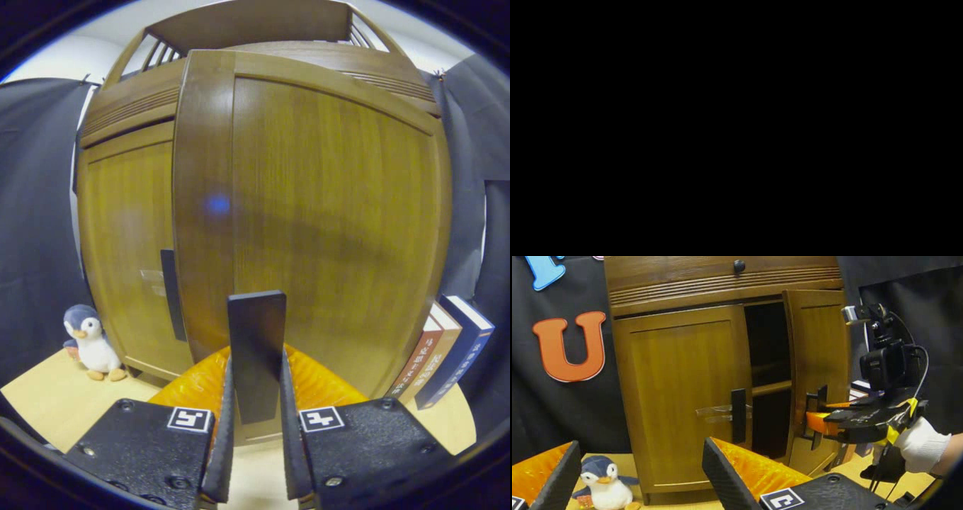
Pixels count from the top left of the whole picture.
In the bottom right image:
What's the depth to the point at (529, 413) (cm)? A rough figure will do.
74 cm
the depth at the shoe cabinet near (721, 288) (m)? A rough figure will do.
0.43 m
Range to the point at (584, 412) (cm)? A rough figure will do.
82 cm
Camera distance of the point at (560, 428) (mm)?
811 mm
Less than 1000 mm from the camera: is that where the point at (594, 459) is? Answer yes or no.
yes
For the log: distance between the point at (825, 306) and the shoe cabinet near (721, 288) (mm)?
222 mm
